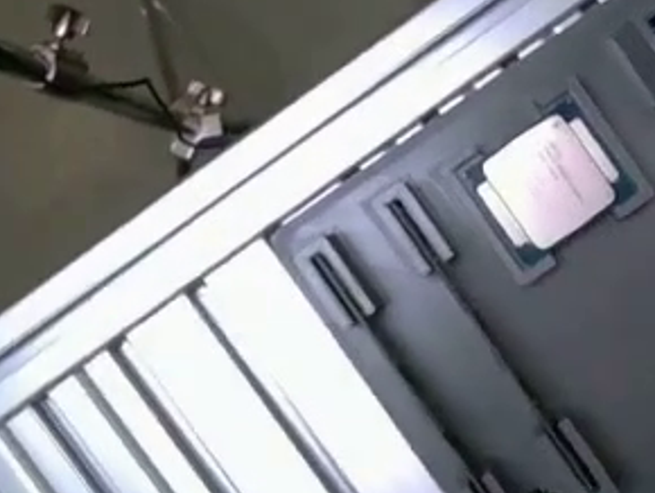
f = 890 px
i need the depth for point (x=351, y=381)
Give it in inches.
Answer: 14 inches
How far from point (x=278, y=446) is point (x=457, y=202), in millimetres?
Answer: 125 millimetres
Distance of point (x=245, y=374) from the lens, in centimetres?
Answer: 38 centimetres
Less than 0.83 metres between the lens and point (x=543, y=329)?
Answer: Yep
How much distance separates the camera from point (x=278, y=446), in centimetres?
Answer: 37 centimetres
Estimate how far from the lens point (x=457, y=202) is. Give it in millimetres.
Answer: 350 millimetres
